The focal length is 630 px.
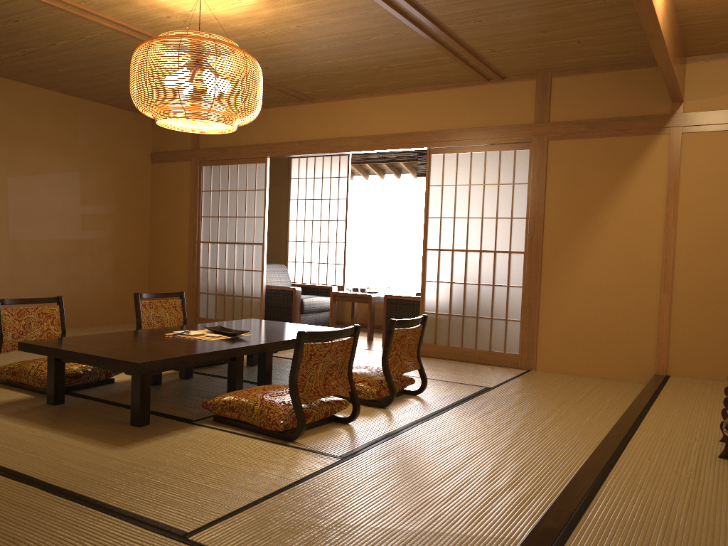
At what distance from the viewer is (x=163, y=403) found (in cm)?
372

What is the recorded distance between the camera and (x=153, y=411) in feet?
11.5

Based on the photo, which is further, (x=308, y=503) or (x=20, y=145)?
(x=20, y=145)

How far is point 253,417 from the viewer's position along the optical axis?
3.17 metres

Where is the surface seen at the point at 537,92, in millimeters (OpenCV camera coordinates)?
(1454, -1626, 5295)

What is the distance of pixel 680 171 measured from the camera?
4.77 meters

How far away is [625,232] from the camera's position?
4.97m

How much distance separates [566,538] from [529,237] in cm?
374

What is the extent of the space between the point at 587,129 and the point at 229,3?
2915mm

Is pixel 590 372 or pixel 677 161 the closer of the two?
pixel 677 161

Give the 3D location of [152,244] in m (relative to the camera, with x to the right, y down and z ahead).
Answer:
(-2.59, -0.51, 7.72)

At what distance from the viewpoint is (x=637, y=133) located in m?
4.91

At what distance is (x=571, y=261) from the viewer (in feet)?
17.0

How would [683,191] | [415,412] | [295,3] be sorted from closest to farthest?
[415,412] < [295,3] < [683,191]

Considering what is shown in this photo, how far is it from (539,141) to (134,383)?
3.77m

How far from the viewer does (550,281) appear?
17.3 ft

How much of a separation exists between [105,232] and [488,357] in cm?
455

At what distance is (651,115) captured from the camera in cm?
485

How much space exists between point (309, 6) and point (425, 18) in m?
0.75

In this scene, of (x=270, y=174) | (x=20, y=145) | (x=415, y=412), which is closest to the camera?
(x=415, y=412)

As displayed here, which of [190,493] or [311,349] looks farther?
[311,349]

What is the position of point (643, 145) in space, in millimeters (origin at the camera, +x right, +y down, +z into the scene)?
(2172, -1089, 4895)

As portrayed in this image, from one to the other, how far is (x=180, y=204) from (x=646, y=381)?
535 cm
